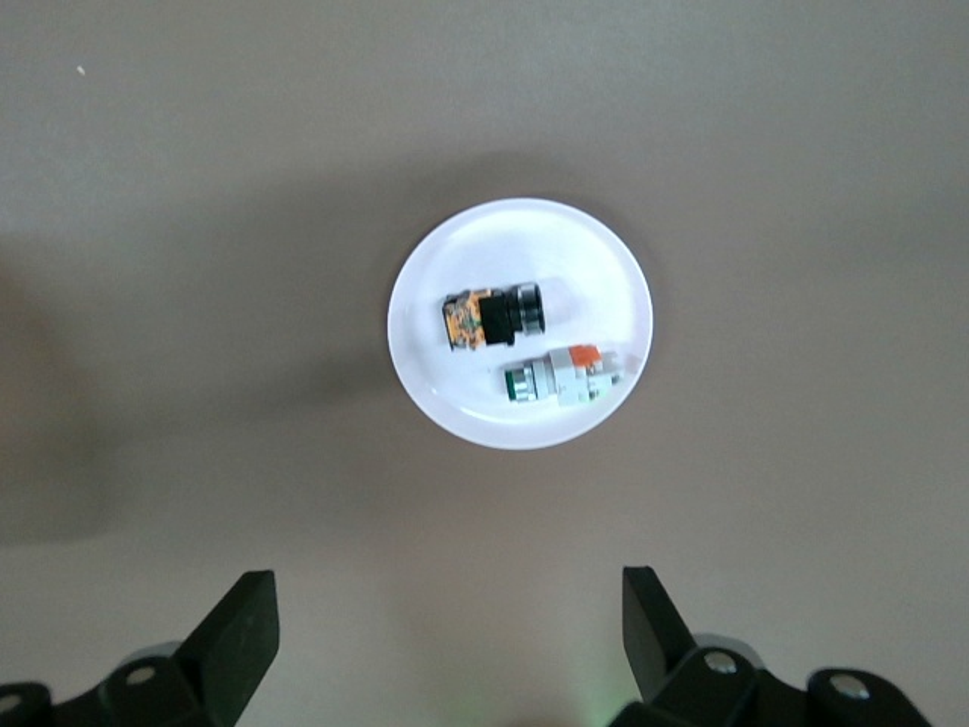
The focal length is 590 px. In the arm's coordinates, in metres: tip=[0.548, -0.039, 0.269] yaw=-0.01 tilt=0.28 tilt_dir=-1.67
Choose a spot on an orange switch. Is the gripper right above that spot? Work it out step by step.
Orange switch: at (494, 315)
Where the gripper would land: (476, 311)
Gap right in the picture ≈ 0.012 m
Gap up in the picture ≈ -0.003 m
Picture right, in the arm's axes = (cos(yaw), sin(yaw)) = (cos(-0.01), sin(-0.01)) = (1.000, -0.010)
Picture up, in the arm's axes = (-sin(yaw), cos(yaw)) = (0.010, 1.000)
Move = gap right · picture right + gap up · picture up = 0.012 · (1.000, -0.010) + (-0.003) · (0.010, 1.000) = (0.012, -0.003) m
Goal = tip + move = (0.548, -0.039) + (0.012, -0.003) = (0.560, -0.042) m
Length of the move = √(0.012² + (-0.003)²) = 0.012 m
Lined up (within 0.02 m)? 0.012 < 0.02, so yes
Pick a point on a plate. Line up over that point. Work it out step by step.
Plate: at (591, 274)
Where the gripper would land: (476, 311)
Gap right in the picture ≈ 0.079 m
Gap up in the picture ≈ 0.018 m
Picture right, in the arm's axes = (cos(yaw), sin(yaw)) = (cos(-0.01), sin(-0.01)) = (1.000, -0.010)
Picture up, in the arm's axes = (-sin(yaw), cos(yaw)) = (0.010, 1.000)
Move = gap right · picture right + gap up · picture up = 0.079 · (1.000, -0.010) + 0.018 · (0.010, 1.000) = (0.079, 0.017) m
Goal = tip + move = (0.548, -0.039) + (0.079, 0.017) = (0.627, -0.022) m
Length of the move = √(0.079² + 0.017²) = 0.081 m
Lined up to begin with (within 0.02 m)? 0.081 ≥ 0.02, so no
